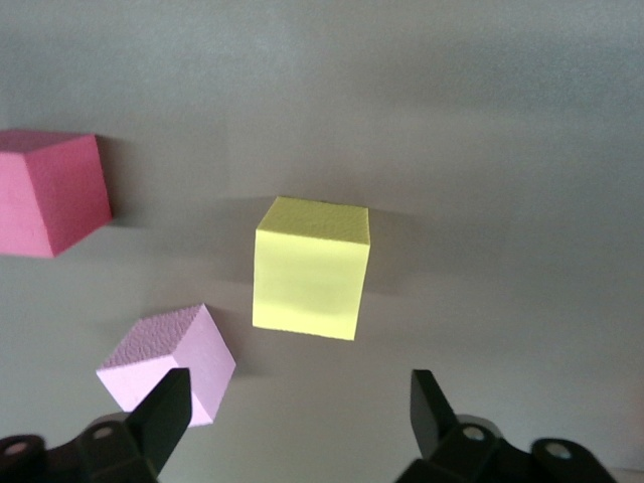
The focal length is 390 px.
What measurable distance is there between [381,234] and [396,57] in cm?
10.8

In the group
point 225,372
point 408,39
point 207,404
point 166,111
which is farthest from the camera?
point 225,372

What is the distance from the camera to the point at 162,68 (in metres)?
0.229

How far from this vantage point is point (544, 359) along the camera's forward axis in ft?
0.981

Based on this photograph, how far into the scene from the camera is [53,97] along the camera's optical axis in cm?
24.1

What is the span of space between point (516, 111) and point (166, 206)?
0.754 feet

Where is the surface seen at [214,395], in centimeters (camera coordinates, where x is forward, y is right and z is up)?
(28.2, -8.0, -10.9)

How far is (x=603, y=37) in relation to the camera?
0.676 feet

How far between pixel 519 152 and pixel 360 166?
96 millimetres

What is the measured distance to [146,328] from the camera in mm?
293

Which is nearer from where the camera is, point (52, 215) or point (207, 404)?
point (52, 215)

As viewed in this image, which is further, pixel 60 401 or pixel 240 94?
pixel 60 401

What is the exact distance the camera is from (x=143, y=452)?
0.113m

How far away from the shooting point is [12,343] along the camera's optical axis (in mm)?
334

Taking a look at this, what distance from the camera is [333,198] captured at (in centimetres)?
25.6

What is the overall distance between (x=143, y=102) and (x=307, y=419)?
0.283 metres

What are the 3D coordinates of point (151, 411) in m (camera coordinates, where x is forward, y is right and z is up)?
(0.118, -0.053, -0.051)
